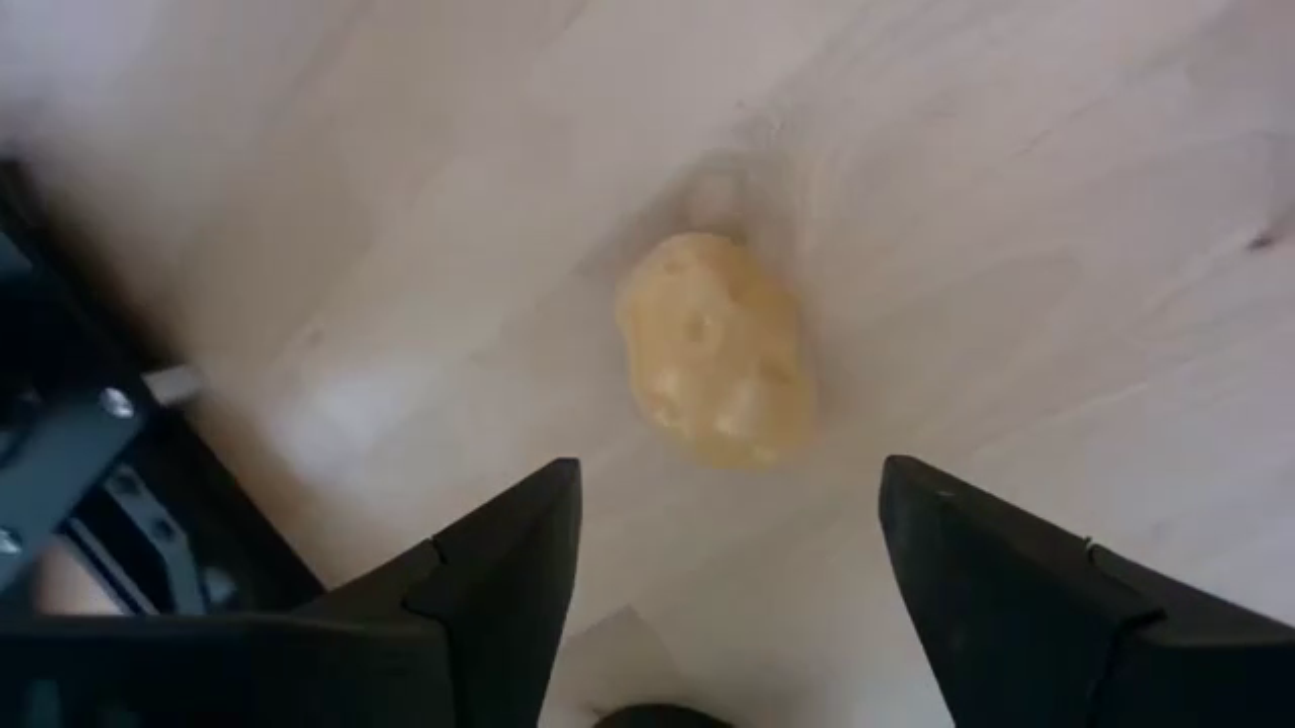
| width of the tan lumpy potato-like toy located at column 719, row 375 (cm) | 4.2 |
